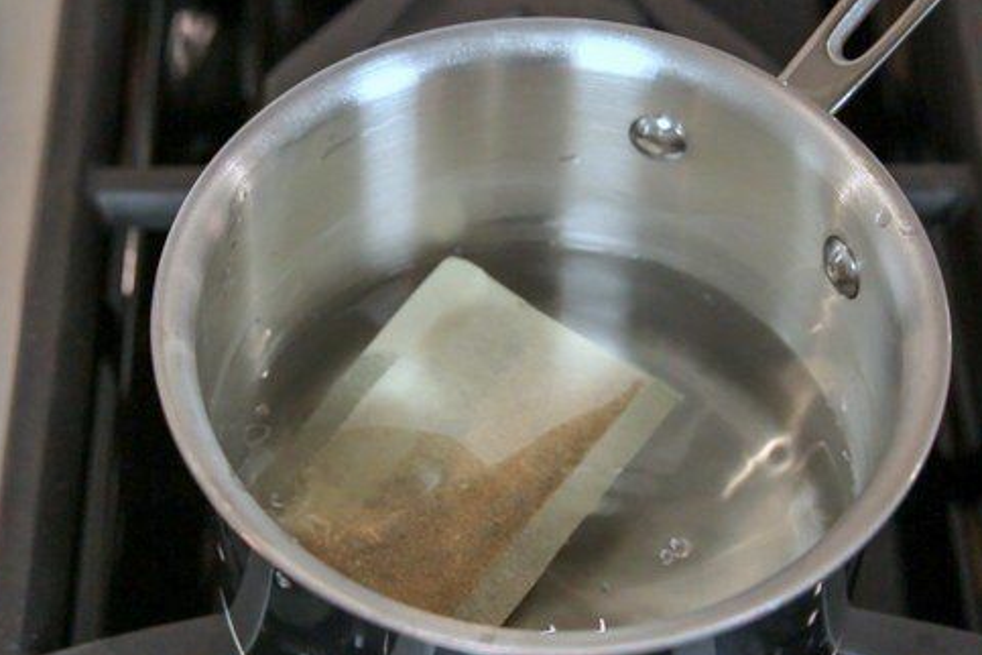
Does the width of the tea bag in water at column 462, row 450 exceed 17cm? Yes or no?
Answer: no
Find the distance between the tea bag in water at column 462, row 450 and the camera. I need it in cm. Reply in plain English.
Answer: I'd say 55.5cm.
